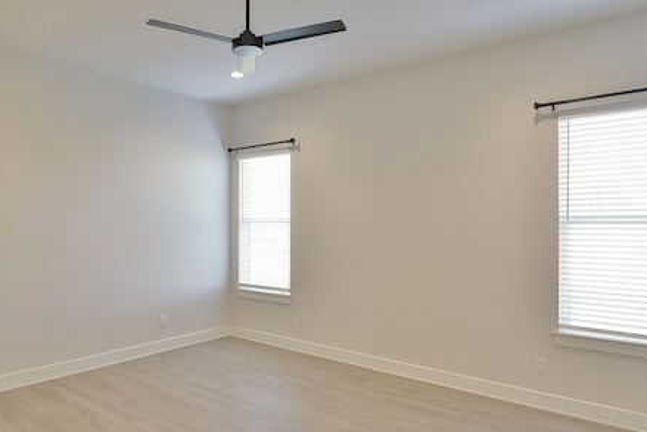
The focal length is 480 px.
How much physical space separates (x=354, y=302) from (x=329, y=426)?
5.46 feet

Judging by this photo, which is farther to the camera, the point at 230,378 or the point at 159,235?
the point at 159,235

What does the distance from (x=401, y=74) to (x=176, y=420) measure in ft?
11.6

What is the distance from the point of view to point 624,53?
356 centimetres

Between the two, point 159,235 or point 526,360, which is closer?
point 526,360

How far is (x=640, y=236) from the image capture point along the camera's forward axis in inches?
137

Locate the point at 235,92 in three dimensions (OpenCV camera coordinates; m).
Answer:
(-1.00, -1.39, 5.34)

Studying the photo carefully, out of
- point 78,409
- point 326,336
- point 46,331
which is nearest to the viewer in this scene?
point 78,409

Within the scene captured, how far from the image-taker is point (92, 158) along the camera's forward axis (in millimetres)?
4522

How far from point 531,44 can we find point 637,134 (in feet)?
3.36

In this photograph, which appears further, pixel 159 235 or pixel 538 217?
pixel 159 235

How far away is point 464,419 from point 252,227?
319 cm

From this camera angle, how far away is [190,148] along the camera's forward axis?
18.0 feet

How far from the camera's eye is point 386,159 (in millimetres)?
4687

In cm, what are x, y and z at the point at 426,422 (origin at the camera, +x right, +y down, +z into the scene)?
(72, 146, 347)

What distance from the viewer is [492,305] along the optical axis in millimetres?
4075

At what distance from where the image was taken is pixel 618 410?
355cm

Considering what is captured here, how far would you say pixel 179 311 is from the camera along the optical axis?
17.5 ft

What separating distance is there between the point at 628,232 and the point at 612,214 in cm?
15

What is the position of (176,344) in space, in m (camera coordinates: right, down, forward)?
(-1.66, 1.44, 5.26)

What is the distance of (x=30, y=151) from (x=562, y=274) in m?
4.49

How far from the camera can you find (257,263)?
5.73 metres

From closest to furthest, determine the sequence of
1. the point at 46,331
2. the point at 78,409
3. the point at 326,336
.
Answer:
the point at 78,409, the point at 46,331, the point at 326,336
